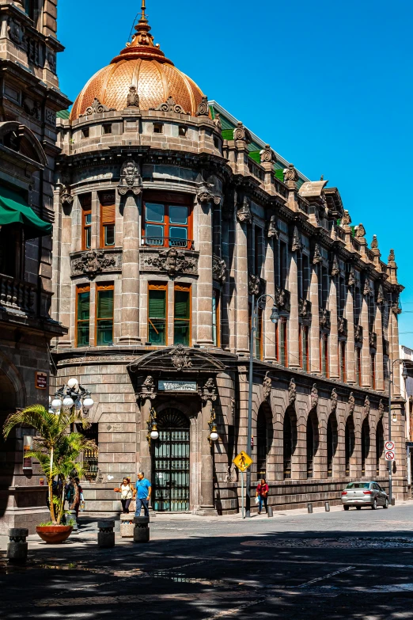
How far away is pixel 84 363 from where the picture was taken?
43.7 m

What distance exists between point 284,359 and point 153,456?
1555 cm

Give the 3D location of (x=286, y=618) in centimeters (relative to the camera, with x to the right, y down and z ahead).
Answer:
(116, 447, 1334)

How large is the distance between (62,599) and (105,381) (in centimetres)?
2780

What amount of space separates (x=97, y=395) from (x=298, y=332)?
18.4 metres

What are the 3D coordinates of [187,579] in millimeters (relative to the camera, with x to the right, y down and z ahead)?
(-377, 5230, 17844)

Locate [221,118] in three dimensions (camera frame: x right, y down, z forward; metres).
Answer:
(0.92, -11.99, 57.47)

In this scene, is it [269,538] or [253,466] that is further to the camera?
[253,466]

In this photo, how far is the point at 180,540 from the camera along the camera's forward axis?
28062 mm

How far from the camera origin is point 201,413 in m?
42.9

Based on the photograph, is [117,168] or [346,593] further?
[117,168]

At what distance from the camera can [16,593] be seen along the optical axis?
15.9m

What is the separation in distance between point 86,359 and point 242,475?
940 centimetres

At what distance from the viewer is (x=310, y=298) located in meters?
60.4

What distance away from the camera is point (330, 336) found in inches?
2517

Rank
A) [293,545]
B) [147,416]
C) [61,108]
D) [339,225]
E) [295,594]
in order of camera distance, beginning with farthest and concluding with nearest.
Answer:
1. [339,225]
2. [147,416]
3. [61,108]
4. [293,545]
5. [295,594]

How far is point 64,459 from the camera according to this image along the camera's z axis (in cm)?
2734

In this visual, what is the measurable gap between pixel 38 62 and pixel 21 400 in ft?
37.2

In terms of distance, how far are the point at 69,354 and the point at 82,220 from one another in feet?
22.5

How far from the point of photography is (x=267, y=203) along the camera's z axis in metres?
52.8

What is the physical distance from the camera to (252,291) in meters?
50.5

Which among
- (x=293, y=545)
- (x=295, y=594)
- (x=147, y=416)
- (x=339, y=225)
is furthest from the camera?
(x=339, y=225)

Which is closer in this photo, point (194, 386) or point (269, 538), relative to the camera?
point (269, 538)
